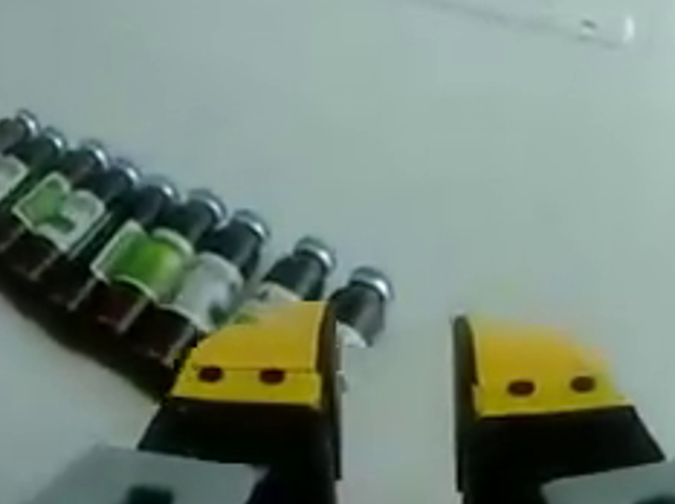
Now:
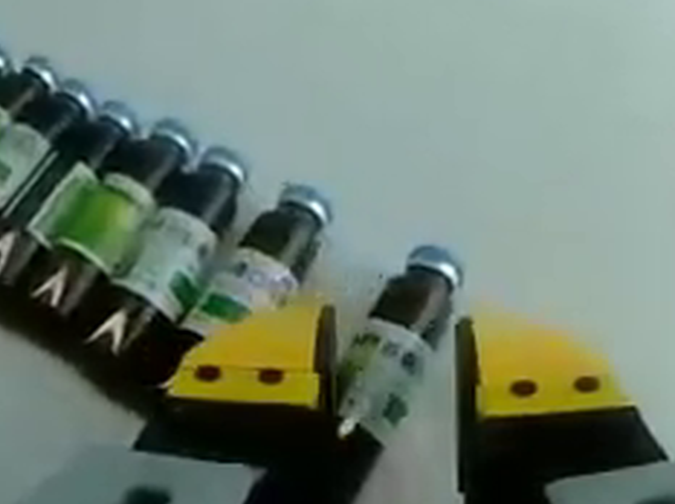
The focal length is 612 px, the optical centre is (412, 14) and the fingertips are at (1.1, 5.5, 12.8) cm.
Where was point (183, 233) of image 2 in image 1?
[217, 272]
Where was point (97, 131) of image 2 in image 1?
[143, 197]
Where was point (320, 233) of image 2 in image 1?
[326, 273]
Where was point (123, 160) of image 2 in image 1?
[167, 219]
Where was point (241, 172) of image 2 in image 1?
[263, 229]
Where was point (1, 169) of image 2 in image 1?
[65, 223]
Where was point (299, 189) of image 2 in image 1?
[311, 241]
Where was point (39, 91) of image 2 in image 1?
[94, 165]
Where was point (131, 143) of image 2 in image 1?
[173, 206]
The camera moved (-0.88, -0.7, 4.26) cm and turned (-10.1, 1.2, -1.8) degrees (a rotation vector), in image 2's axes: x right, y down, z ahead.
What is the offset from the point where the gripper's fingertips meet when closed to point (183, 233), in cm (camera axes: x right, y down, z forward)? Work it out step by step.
Same point in image 1: (217, 272)
Lens distortion: too large to triangulate
Depth by eye: about 13.3 cm
Right of the camera: about -5.5 cm
Down from the camera: about 5.3 cm
Offset = (right, down, depth) - fingertips = (-5.5, 5.3, 13.3) - (1.1, 5.5, 12.8) = (-6.6, -0.2, 0.5) cm
Between the fingers? no
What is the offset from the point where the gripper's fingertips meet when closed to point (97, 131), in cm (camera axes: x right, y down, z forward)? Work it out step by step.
Same point in image 1: (143, 197)
Lens distortion: too large to triangulate
Depth by eye: about 15.4 cm
Right of the camera: about -8.9 cm
Down from the camera: about 3.3 cm
Offset = (right, down, depth) - fingertips = (-8.9, 3.3, 15.4) - (1.1, 5.5, 12.8) = (-10.0, -2.2, 2.6) cm
Between the fingers? no
